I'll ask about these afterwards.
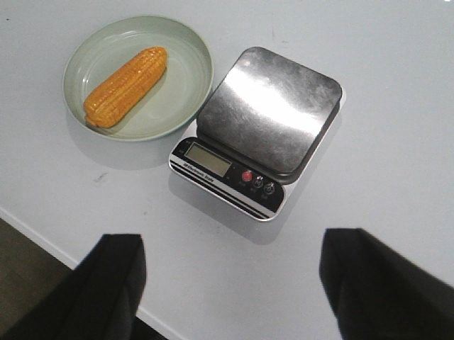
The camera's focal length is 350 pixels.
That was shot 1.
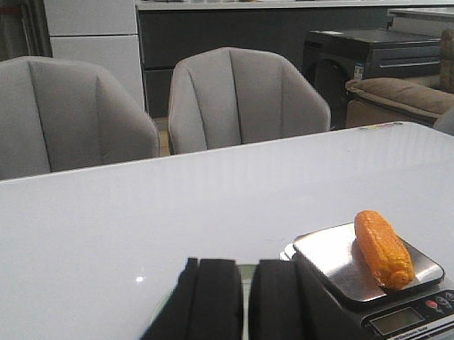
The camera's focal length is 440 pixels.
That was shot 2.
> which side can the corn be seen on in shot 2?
right
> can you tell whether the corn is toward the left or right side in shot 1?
left
